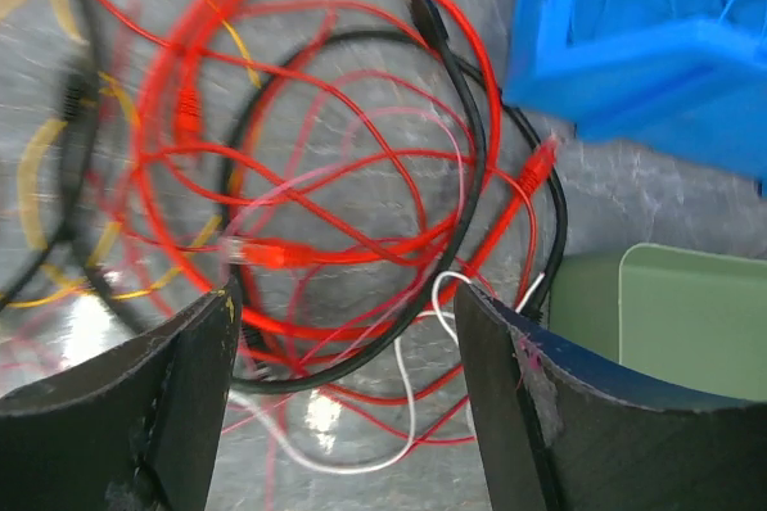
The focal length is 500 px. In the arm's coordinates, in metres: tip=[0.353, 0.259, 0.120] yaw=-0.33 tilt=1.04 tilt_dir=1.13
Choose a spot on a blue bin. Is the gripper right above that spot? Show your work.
Blue bin: pixel (640, 44)
Going straight down, the gripper lands at: (307, 300)
Error right in the picture ≈ 0.124 m
Error up in the picture ≈ 0.101 m
Picture right, in the arm's axes = (cos(yaw), sin(yaw)) = (cos(-0.33), sin(-0.33)) = (0.946, -0.324)
Picture up, in the arm's axes = (-sin(yaw), cos(yaw)) = (0.324, 0.946)
Move = error right * picture right + error up * picture up = 0.124 * (0.946, -0.324) + 0.101 * (0.324, 0.946) = (0.150, 0.055) m
Target = tip + move = (0.353, 0.259) + (0.150, 0.055) = (0.503, 0.314) m
Distance to move = sqrt(0.150^2 + 0.055^2) = 0.160 m
Lined up (within 0.02 m)? 0.160 >= 0.02, so no
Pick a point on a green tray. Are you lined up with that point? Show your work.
Green tray: pixel (677, 315)
Going straight down, the gripper lands at: (307, 300)
Error right in the picture ≈ 0.220 m
Error up in the picture ≈ -0.010 m
Picture right, in the arm's axes = (cos(yaw), sin(yaw)) = (cos(-0.33), sin(-0.33)) = (0.946, -0.324)
Picture up, in the arm's axes = (-sin(yaw), cos(yaw)) = (0.324, 0.946)
Move = error right * picture right + error up * picture up = 0.220 * (0.946, -0.324) + (-0.010) * (0.324, 0.946) = (0.205, -0.081) m
Target = tip + move = (0.353, 0.259) + (0.205, -0.081) = (0.558, 0.178) m
Distance to move = sqrt(0.205^2 + (-0.081)^2) = 0.220 m
Lined up (within 0.02 m)? 0.220 >= 0.02, so no
